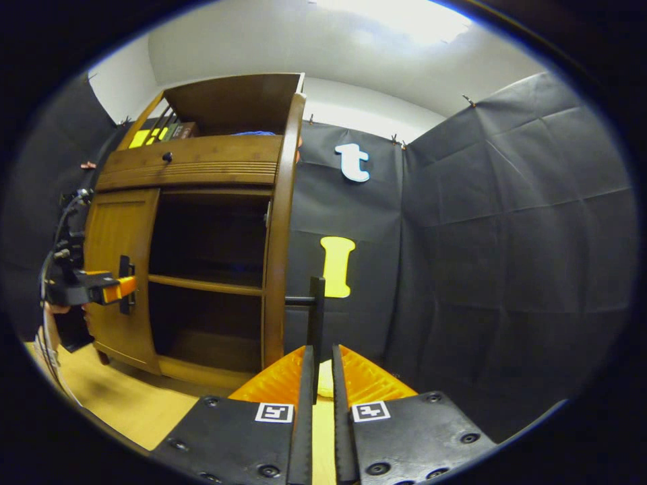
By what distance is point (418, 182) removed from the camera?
1042 mm

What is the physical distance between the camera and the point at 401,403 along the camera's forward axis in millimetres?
57

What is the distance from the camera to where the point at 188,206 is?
544 mm

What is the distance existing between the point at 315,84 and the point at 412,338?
2.423 meters

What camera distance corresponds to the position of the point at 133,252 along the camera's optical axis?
349 mm

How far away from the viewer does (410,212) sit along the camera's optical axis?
1.081m

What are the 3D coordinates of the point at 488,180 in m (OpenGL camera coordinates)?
(0.620, 0.267, -0.608)

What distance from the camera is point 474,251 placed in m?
0.658

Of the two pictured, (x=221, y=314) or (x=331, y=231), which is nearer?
(x=221, y=314)

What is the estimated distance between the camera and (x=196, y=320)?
2.297 feet

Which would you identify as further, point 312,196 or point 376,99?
point 376,99

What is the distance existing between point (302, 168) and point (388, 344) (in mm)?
1184

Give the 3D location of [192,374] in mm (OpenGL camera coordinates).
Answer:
(-356, -408, -401)

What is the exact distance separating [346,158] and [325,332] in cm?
106.9

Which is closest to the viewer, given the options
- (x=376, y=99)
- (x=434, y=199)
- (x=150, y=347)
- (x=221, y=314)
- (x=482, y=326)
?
(x=150, y=347)

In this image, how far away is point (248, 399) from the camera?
0.212 ft

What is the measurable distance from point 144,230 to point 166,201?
13.9cm

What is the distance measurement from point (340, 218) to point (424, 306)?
631mm

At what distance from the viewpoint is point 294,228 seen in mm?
1022

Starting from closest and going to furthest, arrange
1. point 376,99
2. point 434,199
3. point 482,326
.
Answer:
point 482,326, point 434,199, point 376,99

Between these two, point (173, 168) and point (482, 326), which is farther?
point (482, 326)

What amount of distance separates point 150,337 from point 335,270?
85.3 cm

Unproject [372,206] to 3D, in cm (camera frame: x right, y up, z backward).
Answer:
(26.4, 22.1, -112.9)
